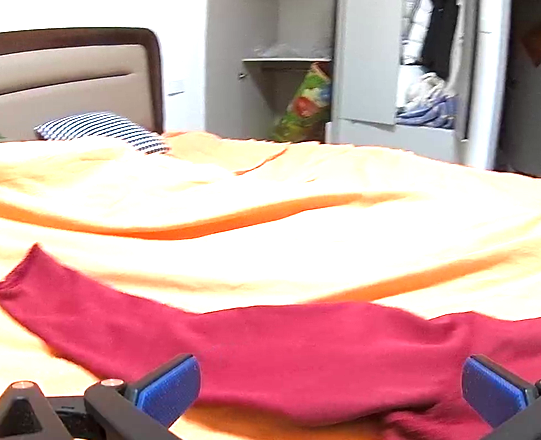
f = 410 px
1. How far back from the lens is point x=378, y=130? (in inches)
108.4 in
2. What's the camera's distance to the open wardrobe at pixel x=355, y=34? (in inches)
102.8 in
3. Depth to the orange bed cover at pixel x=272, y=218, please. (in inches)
24.4 in
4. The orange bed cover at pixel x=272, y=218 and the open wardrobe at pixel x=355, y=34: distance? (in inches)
95.5 in
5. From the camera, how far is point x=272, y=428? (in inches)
10.6 in
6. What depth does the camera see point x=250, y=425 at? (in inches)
10.7 in
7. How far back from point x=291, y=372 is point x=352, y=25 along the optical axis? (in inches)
90.4 in
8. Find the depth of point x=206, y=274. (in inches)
17.9 in
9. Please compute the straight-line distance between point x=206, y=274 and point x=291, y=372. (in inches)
7.2 in
